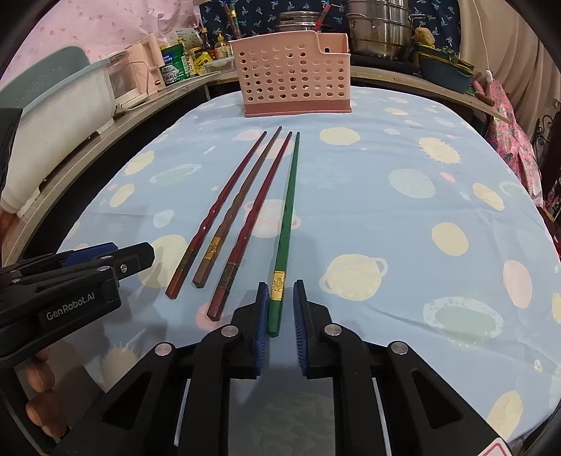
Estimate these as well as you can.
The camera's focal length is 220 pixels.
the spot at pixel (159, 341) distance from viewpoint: 11 cm
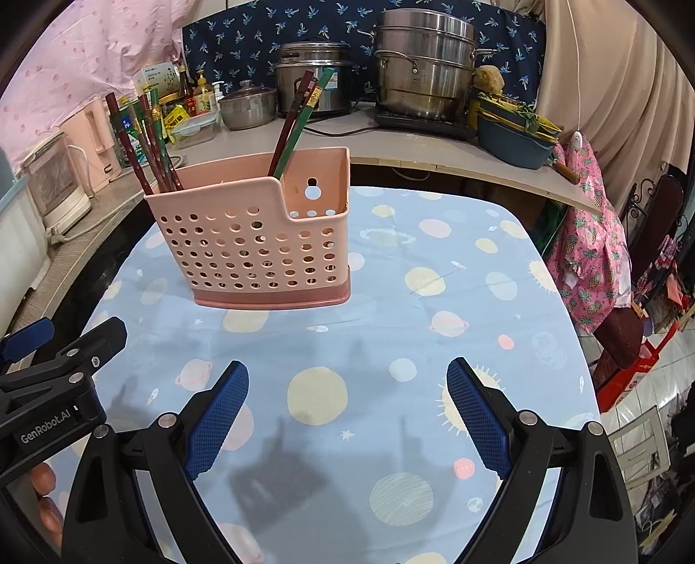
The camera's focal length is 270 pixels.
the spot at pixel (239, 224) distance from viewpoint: 20 cm
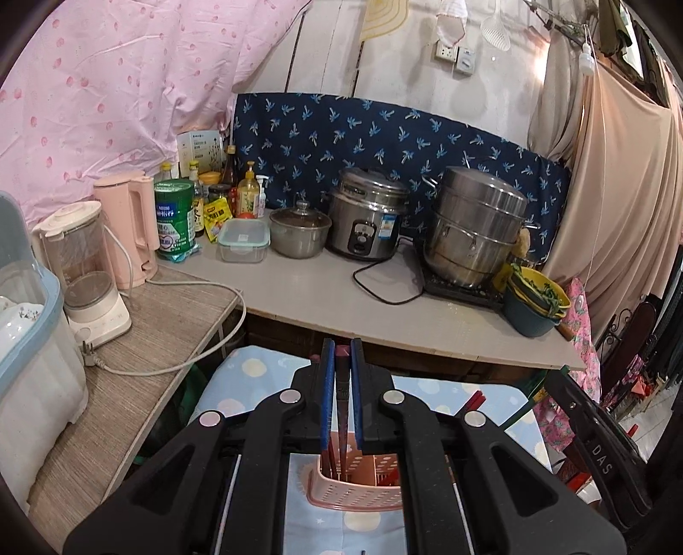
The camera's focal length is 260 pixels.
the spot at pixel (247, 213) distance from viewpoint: 83 cm
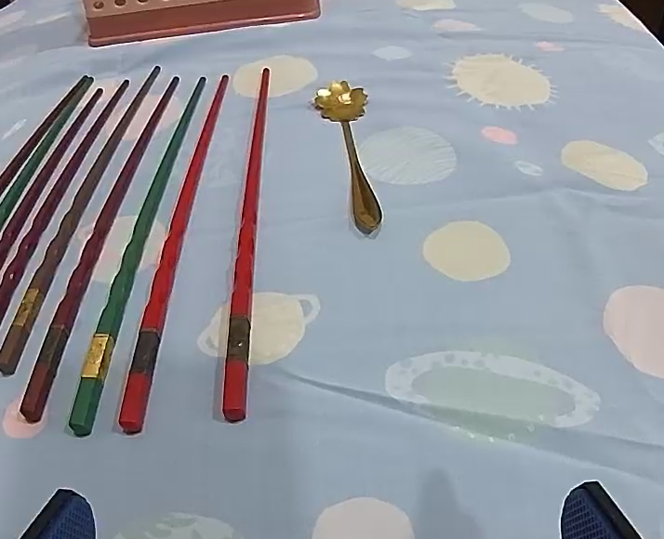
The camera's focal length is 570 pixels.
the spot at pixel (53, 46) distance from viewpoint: 42 cm
